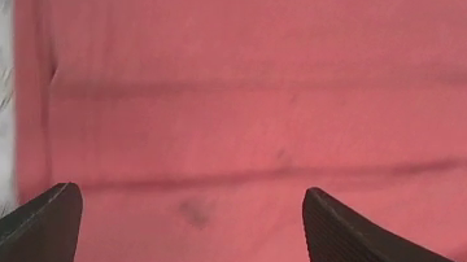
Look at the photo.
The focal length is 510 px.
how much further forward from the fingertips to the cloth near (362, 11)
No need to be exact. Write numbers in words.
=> one hundred millimetres
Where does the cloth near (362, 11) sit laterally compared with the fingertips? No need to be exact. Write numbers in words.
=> right seventy-four millimetres
